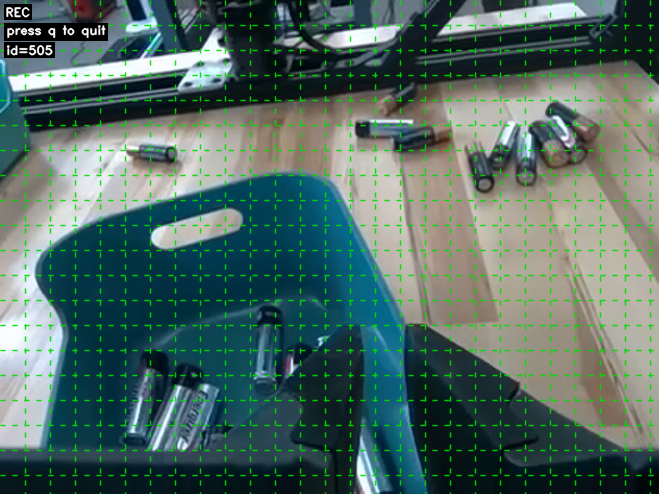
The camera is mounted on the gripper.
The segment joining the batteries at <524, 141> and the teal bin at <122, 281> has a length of 0.29 m.
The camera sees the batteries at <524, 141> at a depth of 0.37 m.
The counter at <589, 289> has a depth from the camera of 0.27 m.
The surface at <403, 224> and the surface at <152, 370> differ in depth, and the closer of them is the surface at <152, 370>.
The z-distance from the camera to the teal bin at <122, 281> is 0.26 m.
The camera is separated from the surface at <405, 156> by 0.40 m.
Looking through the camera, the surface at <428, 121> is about 0.44 m away.
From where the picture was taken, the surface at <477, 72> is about 0.49 m away.
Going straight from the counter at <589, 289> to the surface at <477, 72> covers 0.29 m.
